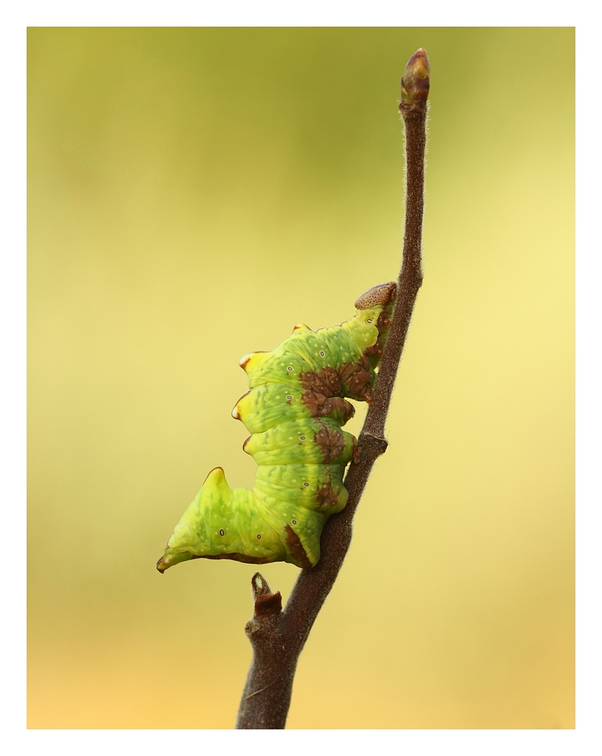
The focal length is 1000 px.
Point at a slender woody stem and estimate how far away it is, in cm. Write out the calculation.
Position in the image: (336, 529)
Endpoints: (268, 725), (421, 48)
Span in pixels = √((421 - 268)² + (725 - 48)²) = 694 px
Physical span ≈ 6.0 cm
Depth = focal length × physical span / span in pixels = 1000 × 6.0 / 694 = 8.6 cm
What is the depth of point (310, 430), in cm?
9.6
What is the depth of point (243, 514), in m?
0.096
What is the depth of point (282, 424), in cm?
9.7
